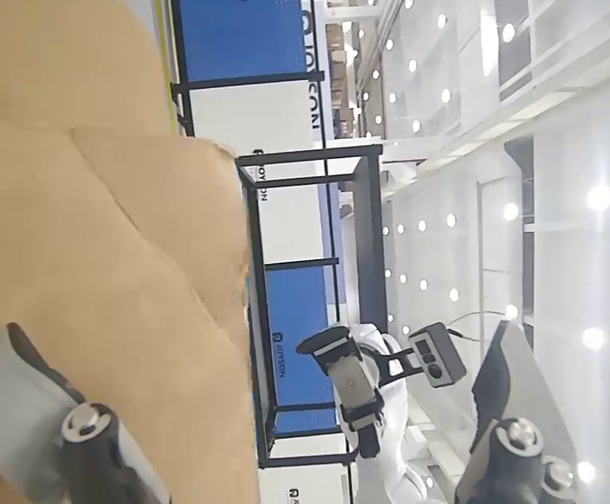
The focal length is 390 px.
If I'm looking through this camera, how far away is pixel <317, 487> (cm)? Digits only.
322
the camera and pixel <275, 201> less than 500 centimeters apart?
yes
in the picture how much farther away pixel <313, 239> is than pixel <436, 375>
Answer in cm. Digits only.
282
